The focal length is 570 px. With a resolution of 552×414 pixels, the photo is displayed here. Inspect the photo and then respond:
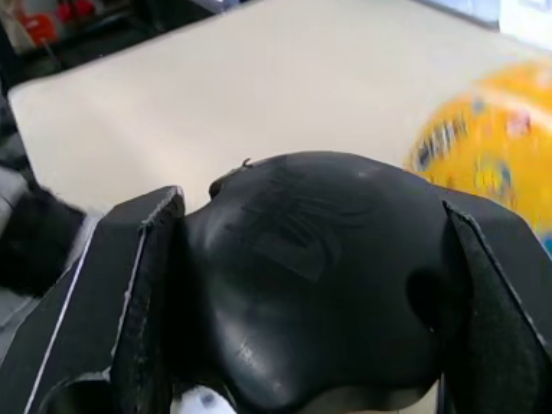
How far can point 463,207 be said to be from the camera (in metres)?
0.083

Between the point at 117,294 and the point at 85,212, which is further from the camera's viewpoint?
the point at 85,212

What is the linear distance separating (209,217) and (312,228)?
0.052 feet

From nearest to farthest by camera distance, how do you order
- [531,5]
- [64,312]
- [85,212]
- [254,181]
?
[64,312] < [254,181] < [85,212] < [531,5]

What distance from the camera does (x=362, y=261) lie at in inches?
2.89

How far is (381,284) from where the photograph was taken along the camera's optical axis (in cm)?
7.2

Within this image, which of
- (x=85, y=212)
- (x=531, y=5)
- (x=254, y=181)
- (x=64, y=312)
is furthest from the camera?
(x=531, y=5)

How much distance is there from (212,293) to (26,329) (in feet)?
0.075

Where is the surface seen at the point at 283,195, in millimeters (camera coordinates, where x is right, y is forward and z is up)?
(1, 82, 2)

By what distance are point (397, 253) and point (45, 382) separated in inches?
1.75

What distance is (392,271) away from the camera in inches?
2.88

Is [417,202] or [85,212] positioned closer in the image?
[417,202]

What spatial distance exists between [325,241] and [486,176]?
20.7 cm

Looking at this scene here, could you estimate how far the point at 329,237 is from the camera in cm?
7.6

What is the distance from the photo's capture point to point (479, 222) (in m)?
0.078

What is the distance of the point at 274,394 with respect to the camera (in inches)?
2.63

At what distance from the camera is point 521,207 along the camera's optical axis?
251 millimetres

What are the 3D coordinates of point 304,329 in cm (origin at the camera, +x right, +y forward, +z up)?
(0.3, 6.9, -1.4)

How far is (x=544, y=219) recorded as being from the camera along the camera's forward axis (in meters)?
0.246

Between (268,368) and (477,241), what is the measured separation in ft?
0.103

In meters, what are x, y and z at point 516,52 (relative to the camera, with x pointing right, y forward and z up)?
(0.256, 0.604, 0.165)

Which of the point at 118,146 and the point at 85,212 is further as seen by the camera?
the point at 118,146
